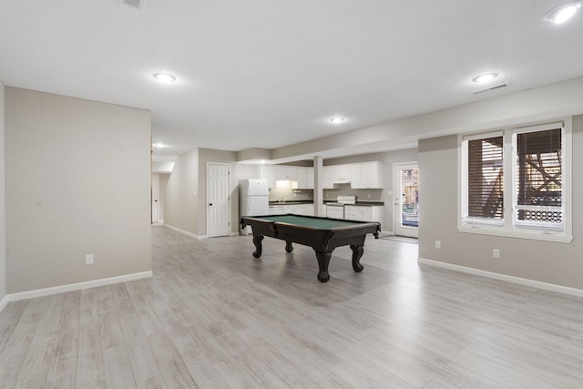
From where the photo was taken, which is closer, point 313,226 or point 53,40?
point 53,40

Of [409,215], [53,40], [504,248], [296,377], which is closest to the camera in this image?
[296,377]

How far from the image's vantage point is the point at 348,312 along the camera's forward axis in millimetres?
2830

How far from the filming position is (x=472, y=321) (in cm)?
262

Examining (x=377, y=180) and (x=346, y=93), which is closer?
(x=346, y=93)

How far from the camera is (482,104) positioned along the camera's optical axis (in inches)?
141

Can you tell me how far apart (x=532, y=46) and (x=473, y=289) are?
279cm

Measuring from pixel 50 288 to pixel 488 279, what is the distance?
595 cm

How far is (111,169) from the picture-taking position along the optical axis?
3768 mm

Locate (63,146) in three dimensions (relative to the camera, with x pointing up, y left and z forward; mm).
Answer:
(626, 2960, 3469)

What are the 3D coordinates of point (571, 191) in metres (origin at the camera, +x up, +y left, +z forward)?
(0.03, -3.46, 3.30)

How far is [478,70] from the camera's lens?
275 centimetres

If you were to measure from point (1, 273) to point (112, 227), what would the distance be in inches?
45.1

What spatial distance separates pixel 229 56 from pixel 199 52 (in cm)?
26

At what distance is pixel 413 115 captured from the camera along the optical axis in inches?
168

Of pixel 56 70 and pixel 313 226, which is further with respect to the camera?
pixel 313 226

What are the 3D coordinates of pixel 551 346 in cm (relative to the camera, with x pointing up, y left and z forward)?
(-124, -213, 219)

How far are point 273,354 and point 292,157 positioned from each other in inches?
215

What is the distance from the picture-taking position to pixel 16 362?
201cm

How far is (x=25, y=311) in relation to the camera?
2.89m

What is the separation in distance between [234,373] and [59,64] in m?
3.24

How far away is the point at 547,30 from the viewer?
2062 mm

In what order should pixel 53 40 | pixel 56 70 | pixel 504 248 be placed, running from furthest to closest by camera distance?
1. pixel 504 248
2. pixel 56 70
3. pixel 53 40
